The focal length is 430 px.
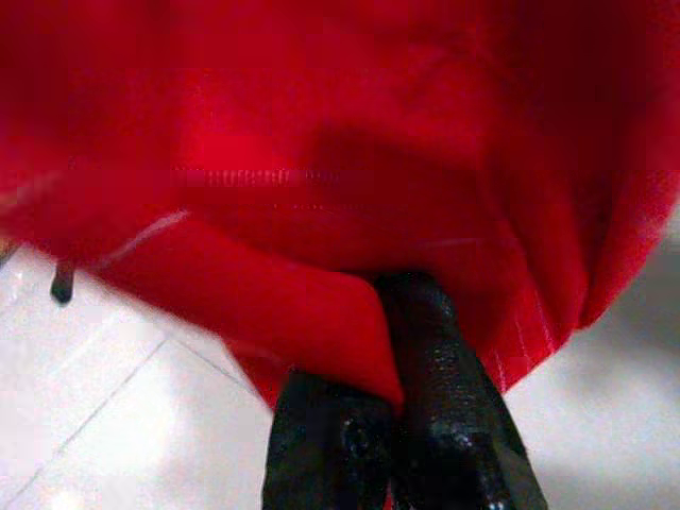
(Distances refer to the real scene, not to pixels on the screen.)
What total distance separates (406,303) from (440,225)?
22 mm

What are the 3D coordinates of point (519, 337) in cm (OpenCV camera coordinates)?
(4.0, 1.9, 9.2)

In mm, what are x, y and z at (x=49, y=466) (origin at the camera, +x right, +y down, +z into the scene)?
(-529, 399, 779)

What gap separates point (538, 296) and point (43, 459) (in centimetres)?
99.0

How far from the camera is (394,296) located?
0.07 m

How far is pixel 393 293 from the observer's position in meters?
0.07

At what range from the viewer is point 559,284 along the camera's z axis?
0.09 m

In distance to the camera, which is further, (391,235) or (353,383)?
(391,235)

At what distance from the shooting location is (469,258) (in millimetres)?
82

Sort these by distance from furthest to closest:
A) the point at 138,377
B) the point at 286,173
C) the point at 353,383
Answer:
the point at 138,377 > the point at 286,173 > the point at 353,383

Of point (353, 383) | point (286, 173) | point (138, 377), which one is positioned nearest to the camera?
point (353, 383)

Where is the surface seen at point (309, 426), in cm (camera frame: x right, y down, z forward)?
(-0.3, 2.2, 5.4)

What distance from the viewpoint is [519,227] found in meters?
0.09

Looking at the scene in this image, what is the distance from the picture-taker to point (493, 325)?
90mm

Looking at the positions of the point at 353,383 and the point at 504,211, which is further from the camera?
the point at 504,211

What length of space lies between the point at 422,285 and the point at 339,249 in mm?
17

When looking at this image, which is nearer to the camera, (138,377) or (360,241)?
(360,241)

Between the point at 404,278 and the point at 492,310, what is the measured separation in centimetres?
2.8

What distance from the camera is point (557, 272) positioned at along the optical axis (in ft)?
0.28

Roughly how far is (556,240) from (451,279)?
0.92 inches

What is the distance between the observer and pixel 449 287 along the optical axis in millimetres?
84

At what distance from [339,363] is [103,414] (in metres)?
0.93

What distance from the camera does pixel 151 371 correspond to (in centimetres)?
84.2
